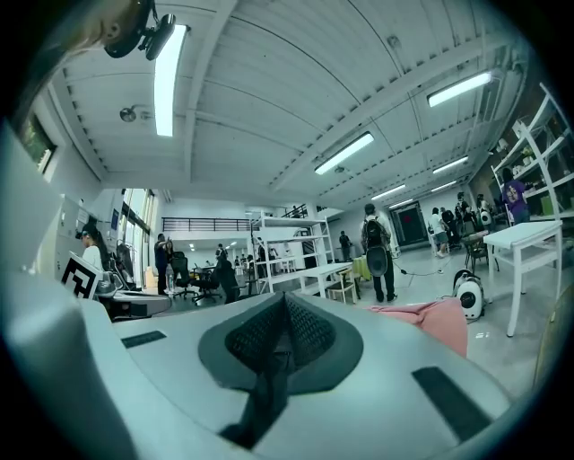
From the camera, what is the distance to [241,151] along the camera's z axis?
212.5 cm

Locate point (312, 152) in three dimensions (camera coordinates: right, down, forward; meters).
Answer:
(0.461, -1.356, 2.229)

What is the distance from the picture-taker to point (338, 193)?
14.622 feet

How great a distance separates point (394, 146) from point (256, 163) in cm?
300.8

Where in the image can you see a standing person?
(373,234)

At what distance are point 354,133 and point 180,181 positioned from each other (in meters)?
3.438

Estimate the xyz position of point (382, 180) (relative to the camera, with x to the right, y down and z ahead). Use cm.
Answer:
(309.1, -154.7, 372.7)

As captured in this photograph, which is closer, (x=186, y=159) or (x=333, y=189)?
(x=186, y=159)

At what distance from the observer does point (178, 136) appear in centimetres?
144.2

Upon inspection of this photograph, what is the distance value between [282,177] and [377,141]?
7.117ft

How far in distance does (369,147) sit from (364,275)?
2720 millimetres

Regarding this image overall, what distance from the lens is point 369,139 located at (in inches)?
65.36

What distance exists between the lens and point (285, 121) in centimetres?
167.7

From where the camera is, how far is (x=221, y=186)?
2811 millimetres

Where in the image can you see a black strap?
(265, 396)

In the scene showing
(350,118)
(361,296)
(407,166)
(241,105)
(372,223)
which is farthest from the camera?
(407,166)

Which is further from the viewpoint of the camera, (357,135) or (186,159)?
(357,135)

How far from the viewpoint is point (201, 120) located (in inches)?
53.57

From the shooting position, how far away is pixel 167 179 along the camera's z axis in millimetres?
2098
